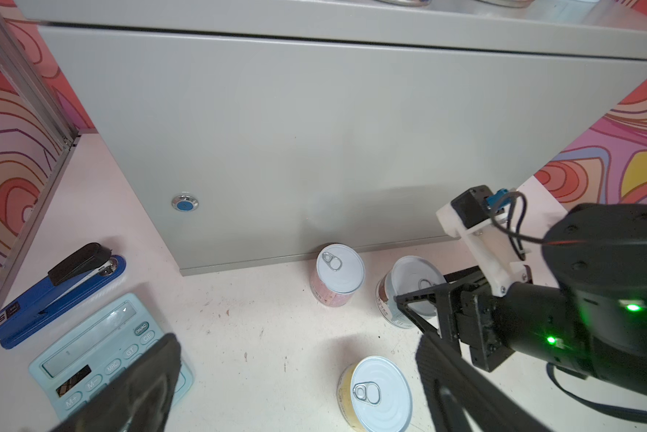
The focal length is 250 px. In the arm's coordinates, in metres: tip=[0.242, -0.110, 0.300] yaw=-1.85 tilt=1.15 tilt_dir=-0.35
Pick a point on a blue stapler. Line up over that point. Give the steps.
Blue stapler: at (55, 293)
Where the gripper would land: (263, 401)
Error right in the image ~ -0.284 m
Error up in the image ~ 0.107 m
Image right, in the arm's axes = (cos(yaw), sin(yaw)) = (cos(-1.85), sin(-1.85)) = (-0.276, -0.961)
Image up, in the arm's axes = (-sin(yaw), cos(yaw)) = (0.961, -0.276)
Move = error right * image right + error up * image up = -0.284 * (-0.276, -0.961) + 0.107 * (0.961, -0.276) = (0.181, 0.243) m
New position = tip + move = (0.242, -0.110) + (0.181, 0.243) = (0.423, 0.133) m
Length of the move = sqrt(0.181**2 + 0.243**2) = 0.303 m
Lined up already (within 0.02 m)? 0.303 >= 0.02, so no
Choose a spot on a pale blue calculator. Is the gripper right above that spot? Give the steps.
Pale blue calculator: at (97, 346)
Where the gripper would land: (263, 401)
Error right in the image ~ -0.210 m
Error up in the image ~ 0.051 m
Image right, in the arm's axes = (cos(yaw), sin(yaw)) = (cos(-1.85), sin(-1.85)) = (-0.276, -0.961)
Image up, in the arm's axes = (-sin(yaw), cos(yaw)) = (0.961, -0.276)
Move = error right * image right + error up * image up = -0.210 * (-0.276, -0.961) + 0.051 * (0.961, -0.276) = (0.107, 0.188) m
New position = tip + move = (0.242, -0.110) + (0.107, 0.188) = (0.349, 0.078) m
Length of the move = sqrt(0.107**2 + 0.188**2) = 0.216 m
Lined up (within 0.02 m)? 0.216 >= 0.02, so no
